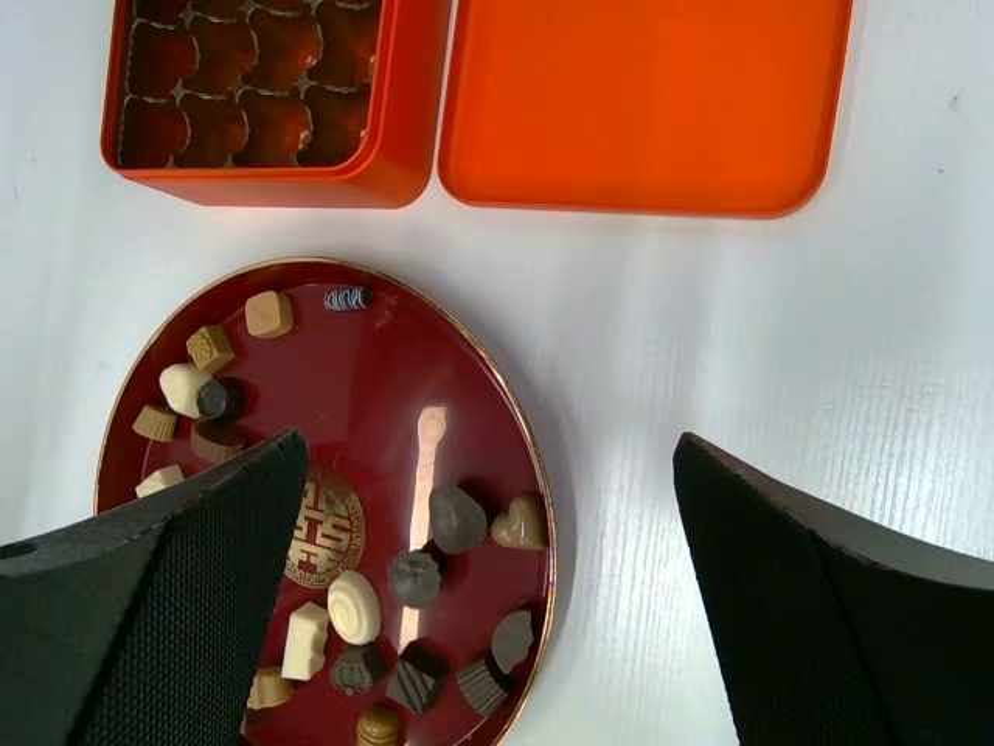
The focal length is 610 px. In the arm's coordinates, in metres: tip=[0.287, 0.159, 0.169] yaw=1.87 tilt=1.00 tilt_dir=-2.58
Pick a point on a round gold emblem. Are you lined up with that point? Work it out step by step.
Round gold emblem: at (330, 535)
Going straight down, the gripper lands at: (613, 432)
Gap right in the image ~ -0.160 m
Gap up in the image ~ -0.061 m
Image right, in the arm's axes = (cos(yaw), sin(yaw)) = (cos(1.87), sin(1.87)) = (-0.295, 0.956)
Image up, in the arm's axes = (-sin(yaw), cos(yaw)) = (-0.956, -0.295)
Move = gap right * image right + gap up * image up = -0.160 * (-0.295, 0.956) + (-0.061) * (-0.956, -0.295) = (0.106, -0.135) m
New position = tip + move = (0.287, 0.159) + (0.106, -0.135) = (0.393, 0.024) m
Distance to move = sqrt(0.106**2 + (-0.135)**2) = 0.172 m
Lined up (within 0.02 m)? 0.172 >= 0.02, so no
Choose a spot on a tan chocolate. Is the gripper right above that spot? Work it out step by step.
Tan chocolate: at (152, 423)
Going straight down, the gripper lands at: (613, 432)
Gap right in the image ~ -0.281 m
Gap up in the image ~ 0.001 m
Image right, in the arm's axes = (cos(yaw), sin(yaw)) = (cos(1.87), sin(1.87)) = (-0.295, 0.956)
Image up, in the arm's axes = (-sin(yaw), cos(yaw)) = (-0.956, -0.295)
Move = gap right * image right + gap up * image up = -0.281 * (-0.295, 0.956) + 0.001 * (-0.956, -0.295) = (0.082, -0.269) m
New position = tip + move = (0.287, 0.159) + (0.082, -0.269) = (0.369, -0.110) m
Distance to move = sqrt(0.082**2 + (-0.269)**2) = 0.281 m
Lined up (within 0.02 m)? 0.281 >= 0.02, so no
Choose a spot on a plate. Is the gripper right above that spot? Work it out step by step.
Plate: at (398, 400)
Going straight down, the gripper lands at: (613, 432)
Gap right in the image ~ -0.115 m
Gap up in the image ~ 0.016 m
Image right, in the arm's axes = (cos(yaw), sin(yaw)) = (cos(1.87), sin(1.87)) = (-0.295, 0.956)
Image up, in the arm's axes = (-sin(yaw), cos(yaw)) = (-0.956, -0.295)
Move = gap right * image right + gap up * image up = -0.115 * (-0.295, 0.956) + 0.016 * (-0.956, -0.295) = (0.019, -0.115) m
New position = tip + move = (0.287, 0.159) + (0.019, -0.115) = (0.306, 0.044) m
Distance to move = sqrt(0.019**2 + (-0.115)**2) = 0.117 m
Lined up (within 0.02 m)? 0.117 >= 0.02, so no
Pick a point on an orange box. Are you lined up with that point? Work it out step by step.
Orange box: at (389, 171)
Going straight down, the gripper lands at: (613, 432)
Gap right in the image ~ -0.103 m
Gap up in the image ~ 0.128 m
Image right, in the arm's axes = (cos(yaw), sin(yaw)) = (cos(1.87), sin(1.87)) = (-0.295, 0.956)
Image up, in the arm's axes = (-sin(yaw), cos(yaw)) = (-0.956, -0.295)
Move = gap right * image right + gap up * image up = -0.103 * (-0.295, 0.956) + 0.128 * (-0.956, -0.295) = (-0.092, -0.136) m
New position = tip + move = (0.287, 0.159) + (-0.092, -0.136) = (0.195, 0.023) m
Distance to move = sqrt((-0.092)**2 + (-0.136)**2) = 0.164 m
Lined up (within 0.02 m)? 0.164 >= 0.02, so no
